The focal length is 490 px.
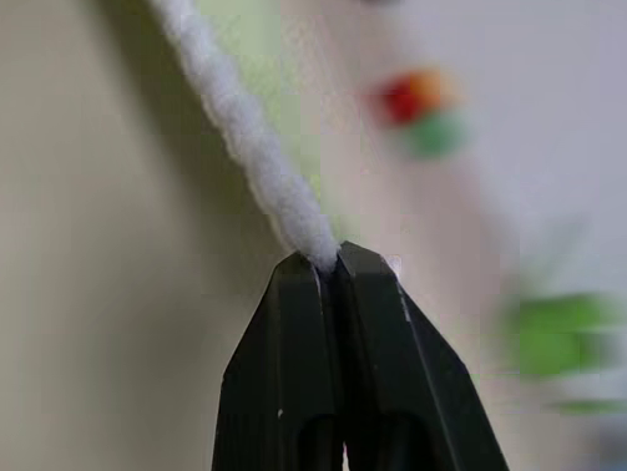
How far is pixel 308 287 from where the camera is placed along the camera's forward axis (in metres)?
0.07

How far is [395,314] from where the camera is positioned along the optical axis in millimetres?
70

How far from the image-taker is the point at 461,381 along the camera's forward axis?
0.07 m

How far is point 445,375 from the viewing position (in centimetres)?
6.5

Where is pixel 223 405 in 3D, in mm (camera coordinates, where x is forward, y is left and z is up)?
(61, 11, -21)

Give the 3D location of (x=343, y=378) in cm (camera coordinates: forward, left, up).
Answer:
(6.8, -0.4, -2.0)

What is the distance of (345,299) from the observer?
7.4 centimetres

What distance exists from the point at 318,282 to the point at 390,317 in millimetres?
13

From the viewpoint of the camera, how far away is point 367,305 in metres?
0.07

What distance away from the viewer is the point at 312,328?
0.07 m

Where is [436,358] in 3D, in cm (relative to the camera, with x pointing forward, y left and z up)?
(6.7, -1.6, -1.6)

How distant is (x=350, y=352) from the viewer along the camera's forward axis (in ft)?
0.23

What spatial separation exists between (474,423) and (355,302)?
0.02m

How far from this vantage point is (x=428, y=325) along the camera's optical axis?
0.07 m
